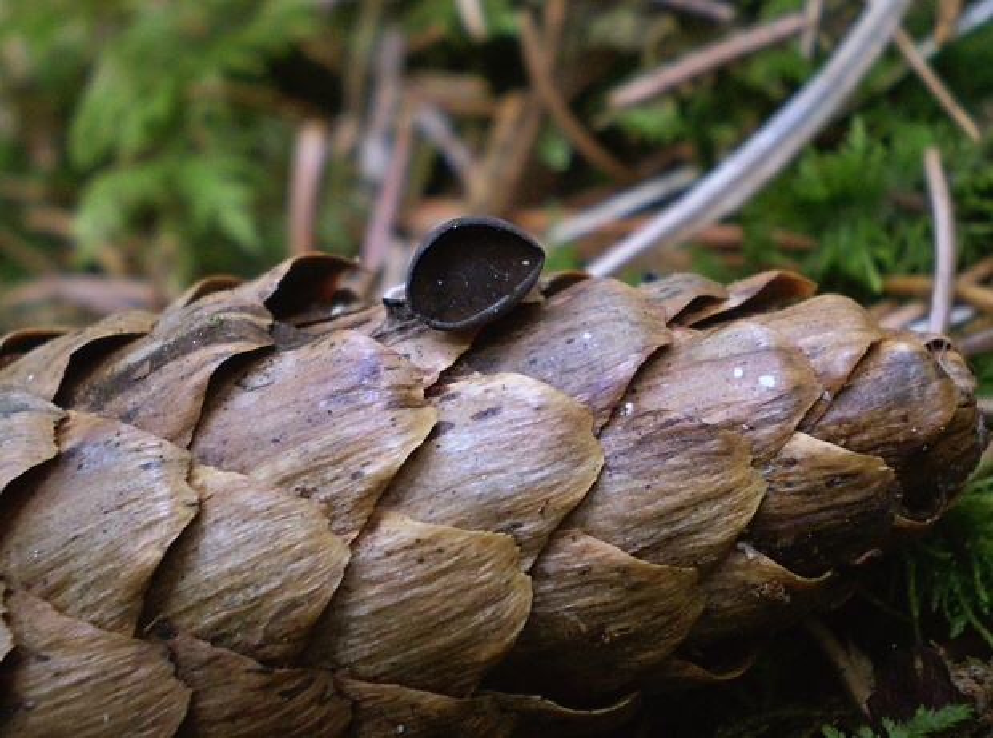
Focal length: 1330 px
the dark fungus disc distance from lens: 70mm
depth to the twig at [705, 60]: 101mm
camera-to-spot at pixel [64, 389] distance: 70mm
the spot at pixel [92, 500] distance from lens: 65mm
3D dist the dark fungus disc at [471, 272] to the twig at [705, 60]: 40mm
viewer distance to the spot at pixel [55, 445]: 66mm
